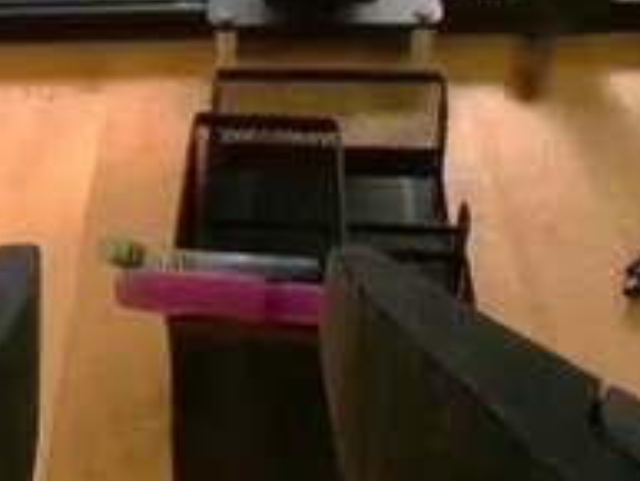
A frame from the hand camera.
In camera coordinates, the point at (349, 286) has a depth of 10.2 cm.
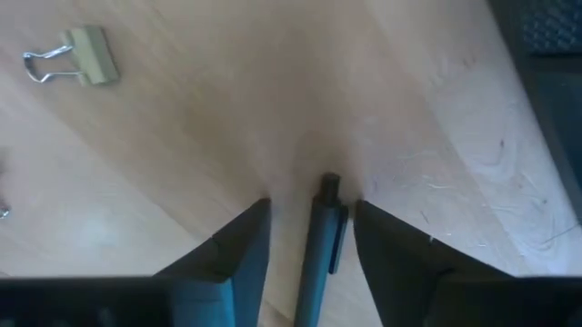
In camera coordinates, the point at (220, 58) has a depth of 7.6 cm.
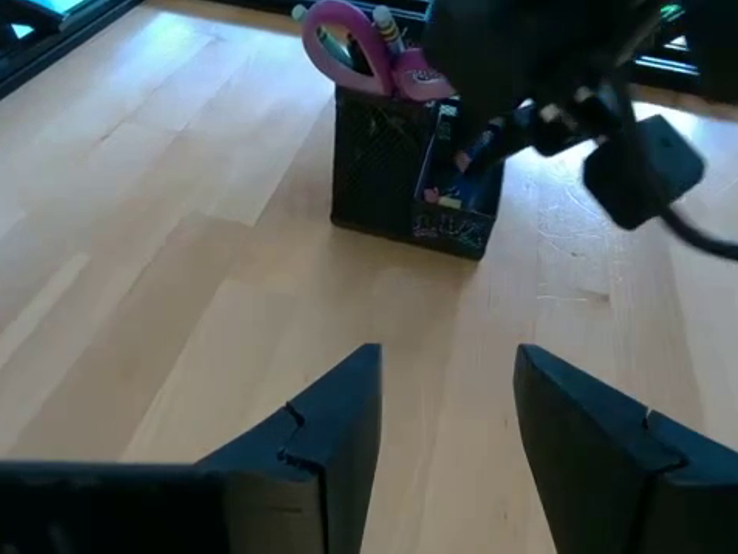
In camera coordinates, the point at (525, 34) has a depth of 18.3 cm.
